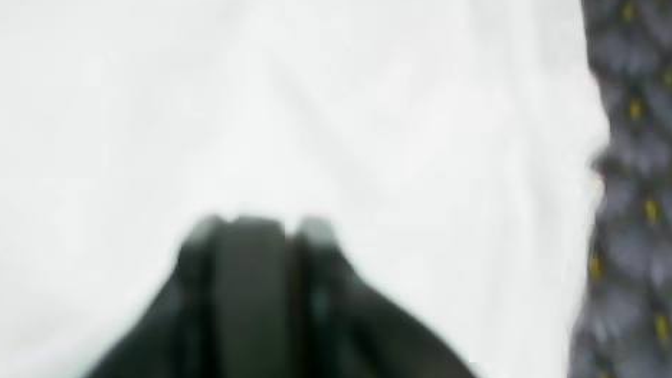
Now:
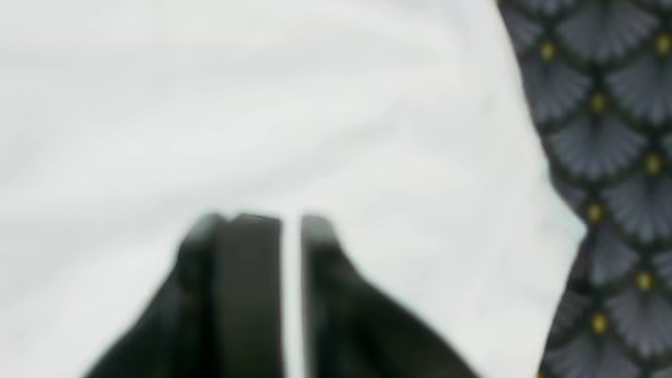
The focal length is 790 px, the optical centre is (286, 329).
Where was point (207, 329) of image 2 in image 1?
on the gripper
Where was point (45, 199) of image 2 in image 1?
out of view
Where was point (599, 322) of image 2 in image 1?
out of view
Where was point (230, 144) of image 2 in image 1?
out of view
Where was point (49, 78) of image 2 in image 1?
out of view
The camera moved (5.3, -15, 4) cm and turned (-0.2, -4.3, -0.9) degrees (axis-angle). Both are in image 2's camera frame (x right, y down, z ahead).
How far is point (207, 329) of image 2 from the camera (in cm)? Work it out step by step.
Match in image 1: it moves with the camera, so can't triangulate
Estimated depth ≈ 9.7 cm
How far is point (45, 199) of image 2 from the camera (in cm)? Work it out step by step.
Match in image 1: out of view, so can't triangulate
Estimated depth ≈ 23.6 cm
